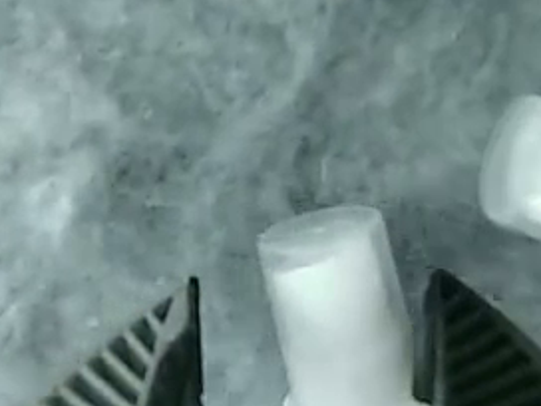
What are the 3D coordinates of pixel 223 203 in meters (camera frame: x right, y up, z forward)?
(-0.007, 0.000, 0.129)

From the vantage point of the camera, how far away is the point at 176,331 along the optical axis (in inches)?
4.51

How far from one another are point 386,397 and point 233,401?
28 millimetres

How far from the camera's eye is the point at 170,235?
130mm

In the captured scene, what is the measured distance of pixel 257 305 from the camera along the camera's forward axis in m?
0.132

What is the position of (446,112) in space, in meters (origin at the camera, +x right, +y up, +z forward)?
(0.025, 0.013, 0.126)

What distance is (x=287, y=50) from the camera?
12.5cm

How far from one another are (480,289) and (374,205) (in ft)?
0.066

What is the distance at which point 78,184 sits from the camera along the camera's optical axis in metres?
0.129

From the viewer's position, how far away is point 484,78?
0.125m

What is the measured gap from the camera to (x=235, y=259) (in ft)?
0.429

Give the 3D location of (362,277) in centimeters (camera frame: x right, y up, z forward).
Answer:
(1.2, -1.0, 11.5)

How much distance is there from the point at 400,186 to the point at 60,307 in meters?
0.053

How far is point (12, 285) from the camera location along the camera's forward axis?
0.433 ft

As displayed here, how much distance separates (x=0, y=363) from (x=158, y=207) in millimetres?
33

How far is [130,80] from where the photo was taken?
127 millimetres
